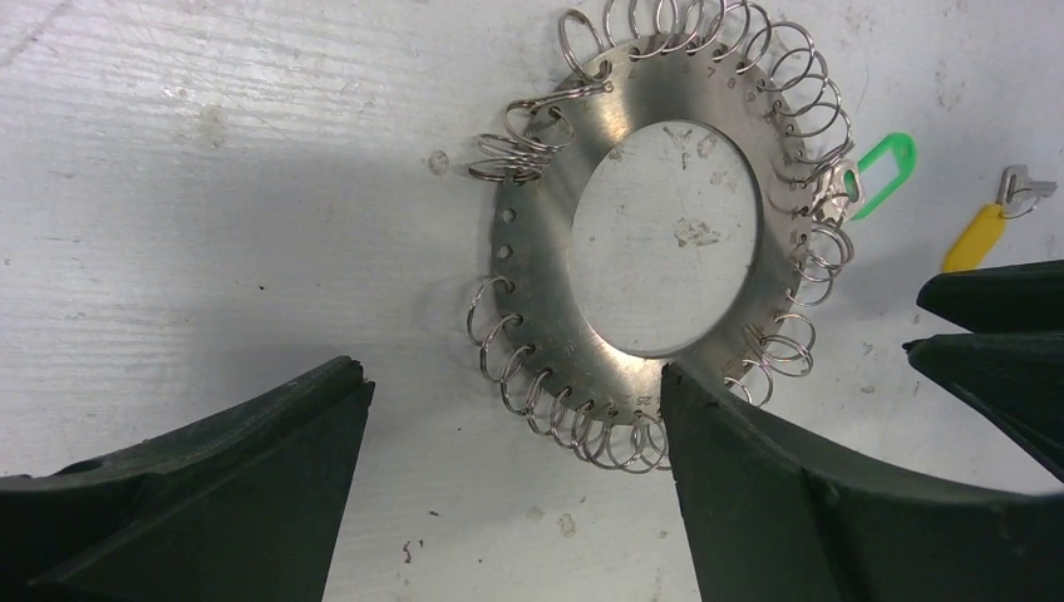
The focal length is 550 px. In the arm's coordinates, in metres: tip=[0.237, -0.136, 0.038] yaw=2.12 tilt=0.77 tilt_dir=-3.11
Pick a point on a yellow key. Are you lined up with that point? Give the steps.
Yellow key: pixel (980, 237)
Spot straight below the gripper: (472, 339)
Error right in the picture ~ 0.276 m
Error up in the picture ~ 0.021 m
Picture right, in the arm's axes = (cos(yaw), sin(yaw)) = (cos(2.12), sin(2.12)) = (-0.522, 0.853)
Picture up, in the arm's axes = (-sin(yaw), cos(yaw)) = (-0.853, -0.522)
Move = error right * picture right + error up * picture up = 0.276 * (-0.522, 0.853) + 0.021 * (-0.853, -0.522) = (-0.162, 0.224) m
Target = tip + move = (0.237, -0.136) + (-0.162, 0.224) = (0.075, 0.088) m
Distance to move = sqrt((-0.162)**2 + 0.224**2) = 0.276 m
Lined up (within 0.02 m)? 0.276 >= 0.02, so no
